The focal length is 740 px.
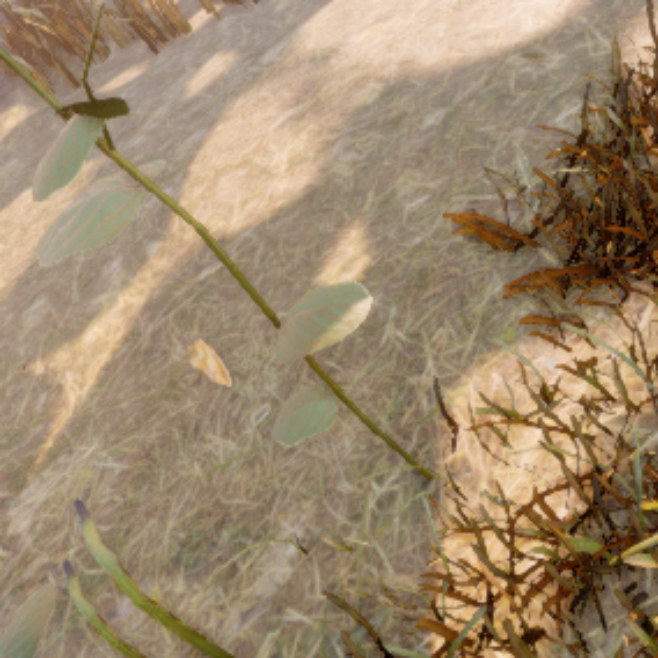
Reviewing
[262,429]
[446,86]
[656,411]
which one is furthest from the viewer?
[446,86]

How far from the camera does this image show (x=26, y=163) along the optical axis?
10309 millimetres

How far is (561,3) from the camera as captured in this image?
4.85 meters

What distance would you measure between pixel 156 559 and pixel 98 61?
31.3 ft

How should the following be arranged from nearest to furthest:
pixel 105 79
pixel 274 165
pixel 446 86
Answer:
pixel 446 86 → pixel 274 165 → pixel 105 79

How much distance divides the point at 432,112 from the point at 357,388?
7.35 feet

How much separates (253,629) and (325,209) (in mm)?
2635

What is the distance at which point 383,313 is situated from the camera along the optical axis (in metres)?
3.98

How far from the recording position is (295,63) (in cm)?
717

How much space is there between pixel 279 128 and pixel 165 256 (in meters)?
1.45

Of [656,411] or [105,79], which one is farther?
[105,79]

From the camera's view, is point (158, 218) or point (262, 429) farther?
point (158, 218)

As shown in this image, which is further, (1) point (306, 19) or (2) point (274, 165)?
(1) point (306, 19)

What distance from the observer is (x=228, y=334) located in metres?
4.77

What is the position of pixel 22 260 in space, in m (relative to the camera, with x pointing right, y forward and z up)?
(-3.06, 7.98, 0.77)

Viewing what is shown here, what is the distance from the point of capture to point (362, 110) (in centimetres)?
564

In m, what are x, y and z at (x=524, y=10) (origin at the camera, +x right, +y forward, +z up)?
(1.46, 5.11, 2.39)

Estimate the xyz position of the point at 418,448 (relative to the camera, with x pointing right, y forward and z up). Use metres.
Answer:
(0.40, 3.30, -0.49)

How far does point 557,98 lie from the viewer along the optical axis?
4.20 metres

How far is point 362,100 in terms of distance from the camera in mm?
5749

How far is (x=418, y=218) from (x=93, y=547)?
2.36 metres

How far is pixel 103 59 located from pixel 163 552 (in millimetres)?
9515

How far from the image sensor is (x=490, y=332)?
11.3 feet
